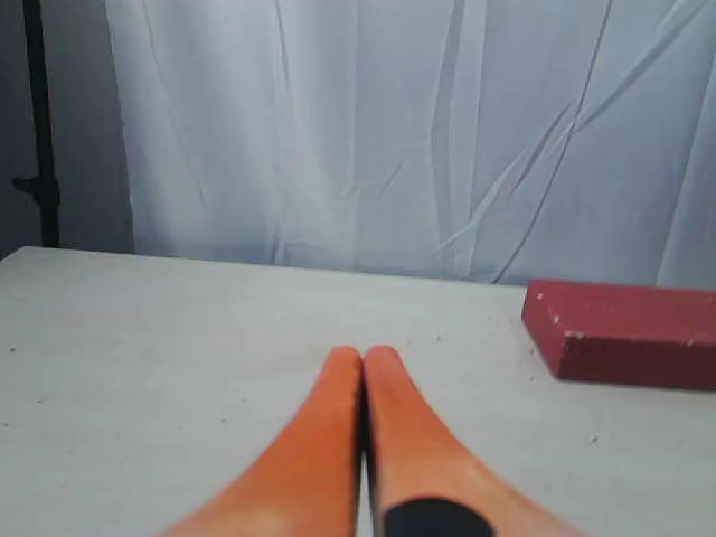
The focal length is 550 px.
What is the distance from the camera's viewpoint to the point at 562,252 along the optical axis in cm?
76.5

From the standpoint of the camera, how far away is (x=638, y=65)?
2.200 ft

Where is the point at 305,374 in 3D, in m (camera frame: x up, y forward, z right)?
(-0.122, 0.514, -0.047)

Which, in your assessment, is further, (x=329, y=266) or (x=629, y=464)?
(x=329, y=266)

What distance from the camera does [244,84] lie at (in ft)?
2.240

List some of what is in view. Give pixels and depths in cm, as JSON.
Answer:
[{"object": "dark stand", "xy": [44, 123], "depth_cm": 70.5}, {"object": "brick", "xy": [627, 332], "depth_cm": 52.7}]

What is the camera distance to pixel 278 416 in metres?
0.454

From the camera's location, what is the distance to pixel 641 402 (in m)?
0.513

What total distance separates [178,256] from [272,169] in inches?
7.36

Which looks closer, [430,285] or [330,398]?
[330,398]

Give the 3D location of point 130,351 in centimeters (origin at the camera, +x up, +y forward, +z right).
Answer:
(-10.3, 52.9, -21.5)

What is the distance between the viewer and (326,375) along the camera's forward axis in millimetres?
101

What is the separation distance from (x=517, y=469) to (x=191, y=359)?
30.3 cm

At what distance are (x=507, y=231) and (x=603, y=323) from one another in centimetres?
23.5

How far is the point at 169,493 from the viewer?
0.372m

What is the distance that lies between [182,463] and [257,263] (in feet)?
1.297

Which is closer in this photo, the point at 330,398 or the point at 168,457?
the point at 330,398

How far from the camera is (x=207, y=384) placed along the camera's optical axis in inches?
19.24
